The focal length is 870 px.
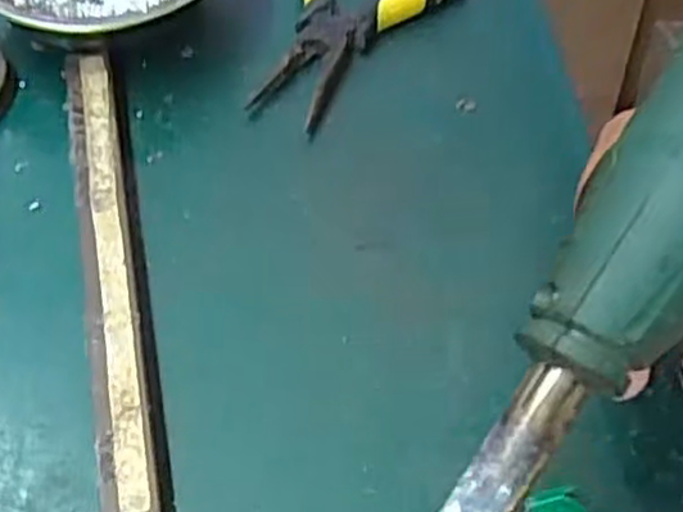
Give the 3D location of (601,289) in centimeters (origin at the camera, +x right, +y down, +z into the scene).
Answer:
(5.6, 0.8, 20.3)

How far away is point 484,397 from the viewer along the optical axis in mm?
322

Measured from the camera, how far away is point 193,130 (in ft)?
1.265

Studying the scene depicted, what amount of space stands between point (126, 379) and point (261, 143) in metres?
0.134

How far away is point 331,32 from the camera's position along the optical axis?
1.342 ft

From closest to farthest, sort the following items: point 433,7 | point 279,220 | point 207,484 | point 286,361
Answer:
point 207,484 → point 286,361 → point 279,220 → point 433,7

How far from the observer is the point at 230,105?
394 mm

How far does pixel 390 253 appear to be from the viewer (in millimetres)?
359

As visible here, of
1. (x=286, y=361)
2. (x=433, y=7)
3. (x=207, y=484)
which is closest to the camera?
(x=207, y=484)

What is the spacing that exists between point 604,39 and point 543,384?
0.915m

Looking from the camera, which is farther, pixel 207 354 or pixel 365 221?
pixel 365 221

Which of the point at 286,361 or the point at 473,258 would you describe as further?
the point at 473,258

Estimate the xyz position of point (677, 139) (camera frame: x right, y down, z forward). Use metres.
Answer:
(0.072, -0.024, 0.209)

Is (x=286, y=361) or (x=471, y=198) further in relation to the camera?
(x=471, y=198)

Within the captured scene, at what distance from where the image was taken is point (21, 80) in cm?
39.1

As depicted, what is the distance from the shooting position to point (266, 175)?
37.3cm

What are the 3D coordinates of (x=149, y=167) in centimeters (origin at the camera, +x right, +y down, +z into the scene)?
(-8.3, -3.8, 37.2)

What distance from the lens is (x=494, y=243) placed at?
1.193ft

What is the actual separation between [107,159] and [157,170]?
2.7cm

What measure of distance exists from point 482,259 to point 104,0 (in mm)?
207

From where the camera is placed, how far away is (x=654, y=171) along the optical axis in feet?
0.684

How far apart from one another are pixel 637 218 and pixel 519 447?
0.186 ft
